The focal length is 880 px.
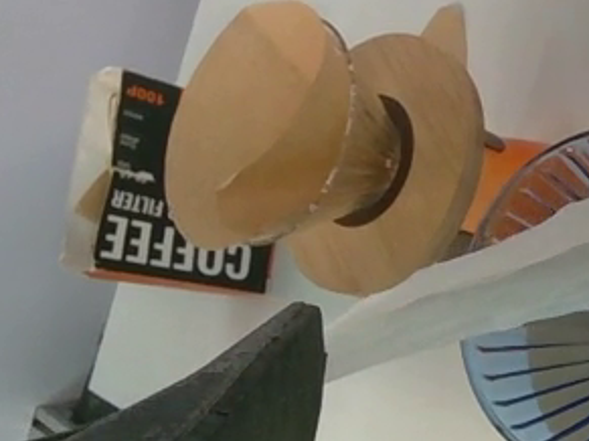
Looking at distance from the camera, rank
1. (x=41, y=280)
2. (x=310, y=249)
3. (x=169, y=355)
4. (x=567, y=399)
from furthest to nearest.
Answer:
(x=41, y=280), (x=169, y=355), (x=310, y=249), (x=567, y=399)

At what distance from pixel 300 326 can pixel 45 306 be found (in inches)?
31.04

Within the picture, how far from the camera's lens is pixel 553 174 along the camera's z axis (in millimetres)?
249

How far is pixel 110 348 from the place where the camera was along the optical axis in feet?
2.697

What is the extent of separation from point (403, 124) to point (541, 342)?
0.468 feet

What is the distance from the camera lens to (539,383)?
253mm

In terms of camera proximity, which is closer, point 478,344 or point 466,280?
point 466,280

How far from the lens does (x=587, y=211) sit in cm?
19.6

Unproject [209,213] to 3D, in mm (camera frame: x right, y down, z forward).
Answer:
(-30, -3, 350)

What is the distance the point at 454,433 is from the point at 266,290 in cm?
22.2

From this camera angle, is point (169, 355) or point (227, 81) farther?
point (169, 355)

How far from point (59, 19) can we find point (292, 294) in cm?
37.5

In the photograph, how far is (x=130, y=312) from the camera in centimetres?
81.0

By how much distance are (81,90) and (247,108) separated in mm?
554

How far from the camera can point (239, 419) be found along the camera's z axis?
103 millimetres

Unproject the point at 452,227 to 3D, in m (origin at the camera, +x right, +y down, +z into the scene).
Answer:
(0.064, 0.003, 0.351)

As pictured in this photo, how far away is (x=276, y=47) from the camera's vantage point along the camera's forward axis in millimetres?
350

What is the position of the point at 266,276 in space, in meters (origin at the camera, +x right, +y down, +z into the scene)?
(-0.018, 0.041, 0.664)

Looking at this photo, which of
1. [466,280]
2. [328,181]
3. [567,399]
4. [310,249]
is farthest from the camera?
[310,249]

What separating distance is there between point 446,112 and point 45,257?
23.62 inches

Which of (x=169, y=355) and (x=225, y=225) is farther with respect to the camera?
(x=169, y=355)

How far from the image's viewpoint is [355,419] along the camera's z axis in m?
0.565

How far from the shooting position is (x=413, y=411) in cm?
52.8
